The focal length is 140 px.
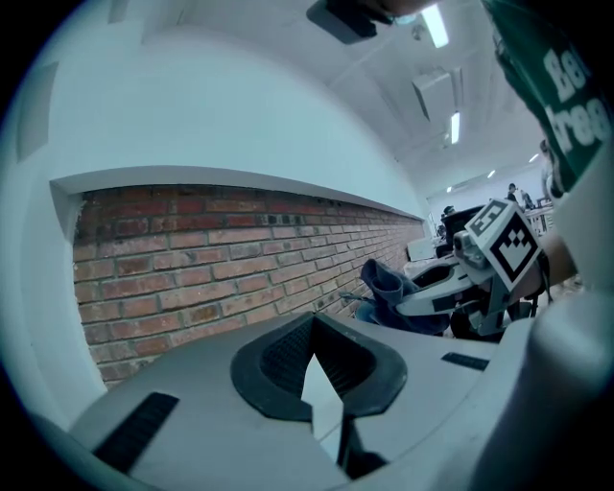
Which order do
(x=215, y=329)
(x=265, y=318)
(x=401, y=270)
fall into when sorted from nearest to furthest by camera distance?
(x=215, y=329)
(x=265, y=318)
(x=401, y=270)

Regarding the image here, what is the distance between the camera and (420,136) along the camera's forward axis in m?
2.187

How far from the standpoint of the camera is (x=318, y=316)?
0.318ft

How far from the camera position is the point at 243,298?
0.445 meters

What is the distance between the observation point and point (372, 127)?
2.038m

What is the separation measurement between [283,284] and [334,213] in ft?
1.766

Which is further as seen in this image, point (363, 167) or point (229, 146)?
point (363, 167)

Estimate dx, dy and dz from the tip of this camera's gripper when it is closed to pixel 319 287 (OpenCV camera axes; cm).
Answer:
(3.8, 14.9, 55.8)

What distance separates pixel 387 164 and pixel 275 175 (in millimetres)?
1981

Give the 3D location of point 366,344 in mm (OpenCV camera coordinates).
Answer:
(29, 52, 63)

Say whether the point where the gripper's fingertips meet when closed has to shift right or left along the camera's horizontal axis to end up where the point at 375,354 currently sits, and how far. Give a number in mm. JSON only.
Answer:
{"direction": "right", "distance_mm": 23}

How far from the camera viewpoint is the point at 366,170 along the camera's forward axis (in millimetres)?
1063

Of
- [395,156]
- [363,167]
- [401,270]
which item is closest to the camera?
[363,167]

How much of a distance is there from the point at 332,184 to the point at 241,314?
2.200 ft

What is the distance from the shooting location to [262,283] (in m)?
0.501

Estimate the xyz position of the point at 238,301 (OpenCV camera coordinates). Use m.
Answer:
(-0.237, 0.189, 0.433)

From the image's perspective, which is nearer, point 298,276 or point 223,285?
point 223,285

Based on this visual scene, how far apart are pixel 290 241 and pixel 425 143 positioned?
390.3cm

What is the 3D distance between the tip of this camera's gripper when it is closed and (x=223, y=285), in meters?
0.426

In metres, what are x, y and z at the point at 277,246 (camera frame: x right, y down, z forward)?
(-0.132, 0.010, 0.579)

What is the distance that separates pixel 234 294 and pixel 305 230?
0.418 meters

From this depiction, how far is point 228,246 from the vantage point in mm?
456

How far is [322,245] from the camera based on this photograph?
0.747 m

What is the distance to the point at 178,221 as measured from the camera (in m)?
0.364

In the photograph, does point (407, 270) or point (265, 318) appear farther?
point (407, 270)

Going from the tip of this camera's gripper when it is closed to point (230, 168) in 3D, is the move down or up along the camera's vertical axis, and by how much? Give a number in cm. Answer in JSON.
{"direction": "up", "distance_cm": 27.8}

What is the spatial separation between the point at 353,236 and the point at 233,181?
2.537 ft
